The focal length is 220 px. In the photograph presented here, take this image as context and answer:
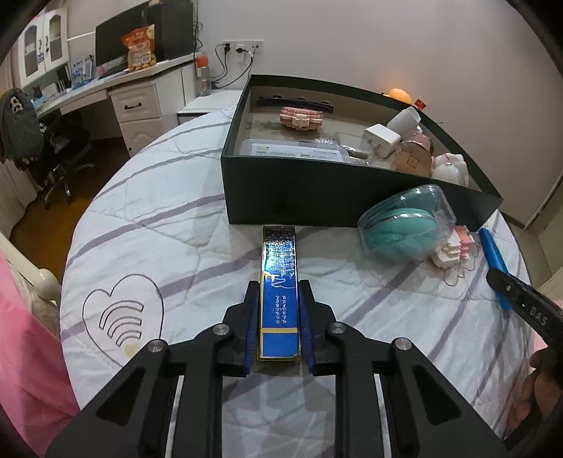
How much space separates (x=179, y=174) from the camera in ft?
0.590

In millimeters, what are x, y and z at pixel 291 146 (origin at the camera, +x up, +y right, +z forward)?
(68, 12, 161)

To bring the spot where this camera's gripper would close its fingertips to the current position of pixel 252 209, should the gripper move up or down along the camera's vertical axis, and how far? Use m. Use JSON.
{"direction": "up", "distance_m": 0.050}

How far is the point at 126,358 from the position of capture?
8.5cm

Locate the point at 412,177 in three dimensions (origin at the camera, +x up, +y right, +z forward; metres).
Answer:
(0.036, 0.089, 0.118)

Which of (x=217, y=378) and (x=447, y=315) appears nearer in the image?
(x=217, y=378)

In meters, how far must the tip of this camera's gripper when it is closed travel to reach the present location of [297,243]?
0.035

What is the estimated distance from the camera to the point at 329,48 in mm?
872

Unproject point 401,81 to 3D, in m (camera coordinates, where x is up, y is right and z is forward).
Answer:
(0.921, 0.768, 0.919)

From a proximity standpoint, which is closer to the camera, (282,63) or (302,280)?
(302,280)

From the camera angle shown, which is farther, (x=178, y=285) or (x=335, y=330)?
(x=178, y=285)

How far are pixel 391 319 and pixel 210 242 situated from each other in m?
0.129

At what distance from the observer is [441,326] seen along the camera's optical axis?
0.110 metres

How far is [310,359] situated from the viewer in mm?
68

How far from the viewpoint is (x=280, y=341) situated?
0.098m

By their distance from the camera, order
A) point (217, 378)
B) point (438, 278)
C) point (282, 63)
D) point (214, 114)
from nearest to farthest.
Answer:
point (217, 378), point (438, 278), point (214, 114), point (282, 63)

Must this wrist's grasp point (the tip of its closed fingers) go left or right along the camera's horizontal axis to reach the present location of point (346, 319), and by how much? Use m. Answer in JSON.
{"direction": "right", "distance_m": 0.042}

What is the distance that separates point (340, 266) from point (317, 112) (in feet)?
0.622

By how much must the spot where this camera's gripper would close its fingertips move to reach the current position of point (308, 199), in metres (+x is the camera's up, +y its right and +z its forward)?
(0.055, 0.021, 0.005)

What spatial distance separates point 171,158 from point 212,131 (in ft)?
0.226

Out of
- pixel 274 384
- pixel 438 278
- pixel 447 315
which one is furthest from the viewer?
pixel 438 278

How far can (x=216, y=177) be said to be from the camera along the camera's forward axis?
18.1 cm

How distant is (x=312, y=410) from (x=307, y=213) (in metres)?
0.121

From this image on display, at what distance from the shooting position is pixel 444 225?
0.346ft

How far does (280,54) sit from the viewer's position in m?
0.942

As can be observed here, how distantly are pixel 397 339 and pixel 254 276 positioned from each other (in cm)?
8.7

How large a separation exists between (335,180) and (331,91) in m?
0.236
